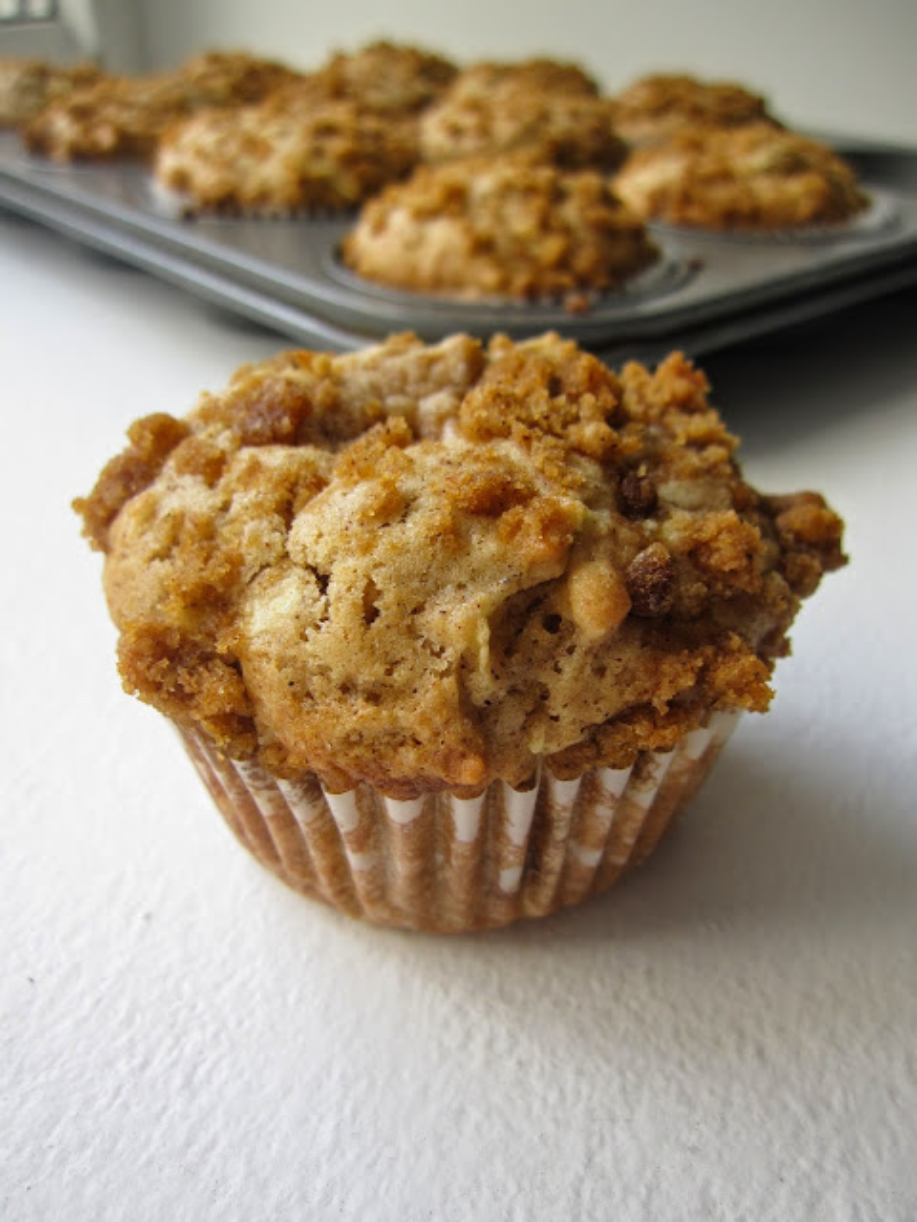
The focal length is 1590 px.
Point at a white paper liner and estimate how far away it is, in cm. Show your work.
Location: (461, 837)
Opposite edges: (247, 844), (667, 825)
Size in pixels = √((667 − 247)² + (844 − 825)²) = 420 px
True size ≈ 4.9 cm
Distance from the camera = focal length × true size ÷ size in pixels = 1590 × 4.9 ÷ 420 = 18.6 cm
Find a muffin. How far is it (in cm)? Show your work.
Location: (453, 615)
Opposite edges: (109, 604), (791, 615)
Size in pixels = √((791 − 109)² + (615 − 604)²) = 682 px
True size ≈ 7.6 cm
Distance from the camera = focal length × true size ÷ size in pixels = 1590 × 7.6 ÷ 682 = 17.7 cm
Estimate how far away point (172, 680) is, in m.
0.17
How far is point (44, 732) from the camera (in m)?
0.23
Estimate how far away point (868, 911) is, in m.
0.20
